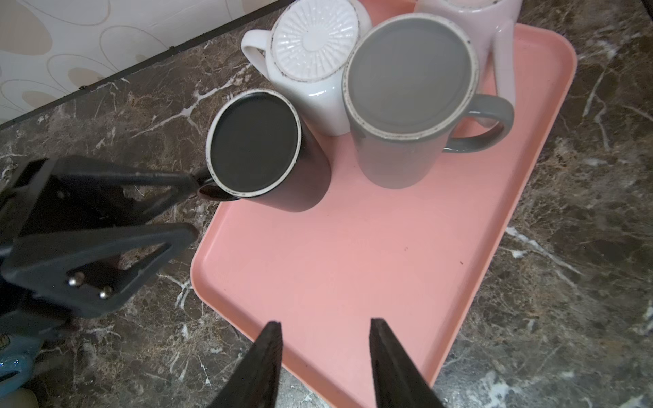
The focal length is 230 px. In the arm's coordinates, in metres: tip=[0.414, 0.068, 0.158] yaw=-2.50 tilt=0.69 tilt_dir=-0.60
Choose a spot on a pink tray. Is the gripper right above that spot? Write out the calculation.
Pink tray: pixel (353, 282)
Spot straight below the gripper: (360, 281)
Error right in the picture ~ -0.007 m
Error up in the picture ~ -0.001 m
Picture right, in the arm's axes = (cos(yaw), sin(yaw)) = (cos(-2.50), sin(-2.50)) = (-0.801, -0.598)
Picture up, in the arm's axes = (-sin(yaw), cos(yaw)) = (0.598, -0.801)
Move = error right * picture right + error up * picture up = -0.007 * (-0.801, -0.598) + (-0.001) * (0.598, -0.801) = (0.005, 0.005) m
Goal = tip + move = (0.414, 0.068) + (0.005, 0.005) = (0.419, 0.073) m
Length of the move = sqrt(0.005**2 + 0.005**2) = 0.007 m
Lined up (within 0.02 m)? 0.007 < 0.02, so yes
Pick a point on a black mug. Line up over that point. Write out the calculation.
Black mug: pixel (269, 155)
Spot straight below the gripper: (360, 281)
Error right in the picture ~ -0.052 m
Error up in the picture ~ 0.094 m
Picture right, in the arm's axes = (cos(yaw), sin(yaw)) = (cos(-2.50), sin(-2.50)) = (-0.801, -0.598)
Picture up, in the arm's axes = (-sin(yaw), cos(yaw)) = (0.598, -0.801)
Move = error right * picture right + error up * picture up = -0.052 * (-0.801, -0.598) + 0.094 * (0.598, -0.801) = (0.098, -0.044) m
Goal = tip + move = (0.414, 0.068) + (0.098, -0.044) = (0.512, 0.024) m
Length of the move = sqrt(0.098**2 + (-0.044)**2) = 0.107 m
Lined up before the move (within 0.02 m)? 0.107 >= 0.02, so no
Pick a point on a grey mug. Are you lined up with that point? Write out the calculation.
Grey mug: pixel (410, 92)
Spot straight below the gripper: (360, 281)
Error right in the picture ~ 0.045 m
Error up in the picture ~ 0.114 m
Picture right, in the arm's axes = (cos(yaw), sin(yaw)) = (cos(-2.50), sin(-2.50)) = (-0.801, -0.598)
Picture up, in the arm's axes = (-sin(yaw), cos(yaw)) = (0.598, -0.801)
Move = error right * picture right + error up * picture up = 0.045 * (-0.801, -0.598) + 0.114 * (0.598, -0.801) = (0.032, -0.118) m
Goal = tip + move = (0.414, 0.068) + (0.032, -0.118) = (0.446, -0.050) m
Length of the move = sqrt(0.032**2 + (-0.118)**2) = 0.122 m
Lined up (within 0.02 m)? 0.122 >= 0.02, so no
